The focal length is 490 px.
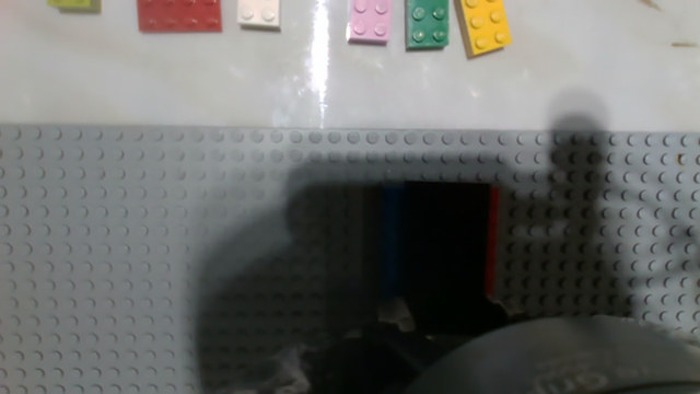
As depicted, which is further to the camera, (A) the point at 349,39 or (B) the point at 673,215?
(B) the point at 673,215

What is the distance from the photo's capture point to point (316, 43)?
0.201 metres

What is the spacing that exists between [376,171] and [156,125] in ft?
0.301

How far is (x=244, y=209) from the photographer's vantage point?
209 mm

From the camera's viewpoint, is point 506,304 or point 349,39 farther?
point 506,304

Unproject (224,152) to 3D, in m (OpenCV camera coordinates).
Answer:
(-0.055, -0.020, 0.205)

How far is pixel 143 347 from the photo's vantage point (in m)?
0.215

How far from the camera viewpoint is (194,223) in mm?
209

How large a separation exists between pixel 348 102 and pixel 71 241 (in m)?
0.129

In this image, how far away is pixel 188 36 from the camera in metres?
0.198

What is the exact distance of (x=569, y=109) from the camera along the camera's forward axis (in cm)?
21.1

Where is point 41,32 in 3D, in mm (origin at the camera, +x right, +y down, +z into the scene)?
(-124, -66, 195)

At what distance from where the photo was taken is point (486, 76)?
20.7 cm

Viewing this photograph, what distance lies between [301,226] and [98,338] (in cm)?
9.9

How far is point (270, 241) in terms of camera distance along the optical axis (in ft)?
0.693

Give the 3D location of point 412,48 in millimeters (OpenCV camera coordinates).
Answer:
(23, -62, 202)

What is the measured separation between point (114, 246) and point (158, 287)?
0.081 ft

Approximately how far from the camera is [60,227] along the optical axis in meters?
0.206

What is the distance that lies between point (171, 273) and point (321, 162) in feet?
0.260

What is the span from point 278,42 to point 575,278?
164 mm
